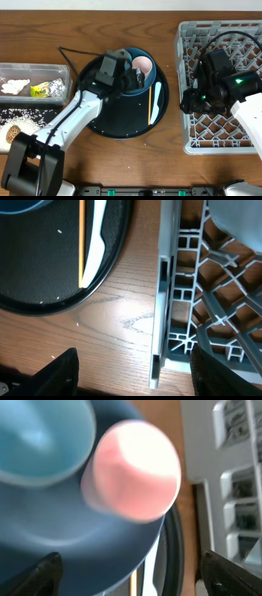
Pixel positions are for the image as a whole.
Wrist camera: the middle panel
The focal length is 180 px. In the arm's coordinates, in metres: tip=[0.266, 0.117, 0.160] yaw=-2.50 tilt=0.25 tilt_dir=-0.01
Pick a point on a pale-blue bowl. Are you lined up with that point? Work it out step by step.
Pale-blue bowl: pixel (257, 221)
Spot straight below the gripper: (151, 314)
Offset right in the picture ~ 0.077 m
Offset up in the picture ~ 0.078 m
Picture right, in the arm's axes = (cos(yaw), sin(yaw)) = (cos(-2.50), sin(-2.50)) = (-0.801, -0.598)
Picture up, in the arm's axes = (-sin(yaw), cos(yaw)) = (0.598, -0.801)
Move = offset right * picture right + offset up * picture up = 0.077 * (-0.801, -0.598) + 0.078 * (0.598, -0.801) = (-0.015, -0.109) m
Goal = tip + move = (0.266, 0.117) + (-0.015, -0.109) = (0.251, 0.008) m
Length of the move = sqrt((-0.015)**2 + (-0.109)**2) = 0.110 m
Lined up (within 0.02 m)? 0.110 >= 0.02, so no
